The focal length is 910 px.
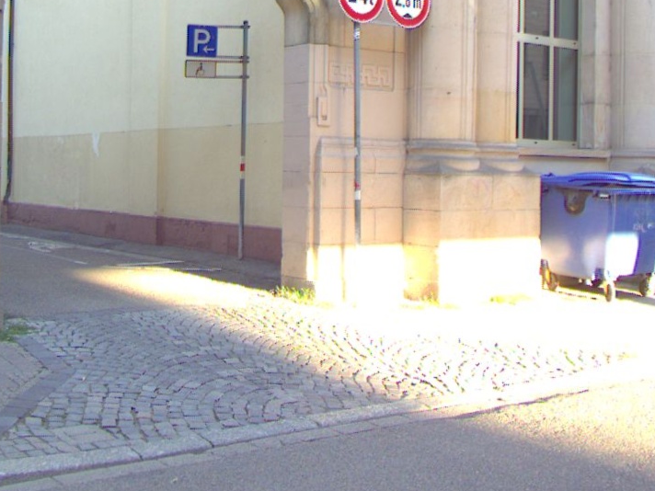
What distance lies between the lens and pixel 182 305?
27.4 feet

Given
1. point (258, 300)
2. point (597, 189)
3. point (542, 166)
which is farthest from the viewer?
point (542, 166)

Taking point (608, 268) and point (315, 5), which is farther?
point (608, 268)

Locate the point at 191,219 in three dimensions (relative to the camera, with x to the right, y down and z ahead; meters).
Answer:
(-1.95, -0.35, 13.00)

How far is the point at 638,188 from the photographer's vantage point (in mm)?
10982

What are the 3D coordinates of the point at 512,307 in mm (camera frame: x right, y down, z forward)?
(1730, 560, 9534)

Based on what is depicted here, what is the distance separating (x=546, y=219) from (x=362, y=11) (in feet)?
11.3

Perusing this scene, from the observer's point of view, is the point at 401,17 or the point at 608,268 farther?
the point at 608,268

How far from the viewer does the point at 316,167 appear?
930 cm

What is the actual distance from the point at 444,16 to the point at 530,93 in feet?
8.67

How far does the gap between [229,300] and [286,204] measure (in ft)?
4.05

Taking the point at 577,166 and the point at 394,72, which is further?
the point at 577,166

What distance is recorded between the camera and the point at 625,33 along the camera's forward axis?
40.4ft

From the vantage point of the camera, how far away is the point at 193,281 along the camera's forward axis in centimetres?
972

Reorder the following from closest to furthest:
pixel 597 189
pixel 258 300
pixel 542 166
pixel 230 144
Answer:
pixel 258 300, pixel 597 189, pixel 542 166, pixel 230 144

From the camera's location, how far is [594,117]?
12.5 m

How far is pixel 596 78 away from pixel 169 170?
5.87 m

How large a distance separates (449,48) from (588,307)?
2.89 metres

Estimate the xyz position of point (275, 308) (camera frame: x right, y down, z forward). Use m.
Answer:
(-0.51, 0.57, 8.78)

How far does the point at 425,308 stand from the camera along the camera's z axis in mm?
9255

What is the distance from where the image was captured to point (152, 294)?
8747 mm

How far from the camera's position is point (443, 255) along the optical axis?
32.4 ft

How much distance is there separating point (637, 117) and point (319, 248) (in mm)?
5164
